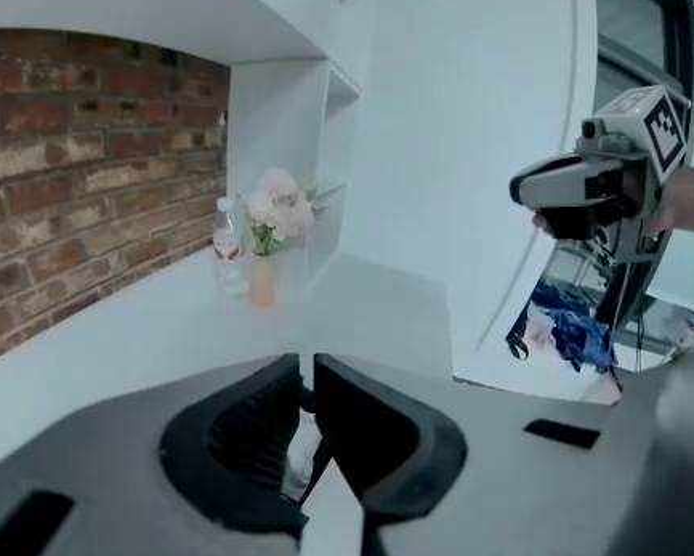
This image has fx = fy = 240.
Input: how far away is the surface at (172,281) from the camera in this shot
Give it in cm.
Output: Depth: 42.7 cm.
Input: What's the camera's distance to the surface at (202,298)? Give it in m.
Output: Looks like 0.468 m.
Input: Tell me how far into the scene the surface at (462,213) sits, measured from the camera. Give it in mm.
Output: That's 918 mm.
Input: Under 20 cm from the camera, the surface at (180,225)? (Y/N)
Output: N.
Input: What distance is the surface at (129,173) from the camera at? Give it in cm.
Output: 31.6 cm, roughly.
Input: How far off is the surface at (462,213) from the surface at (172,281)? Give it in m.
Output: It comes to 0.993 m.
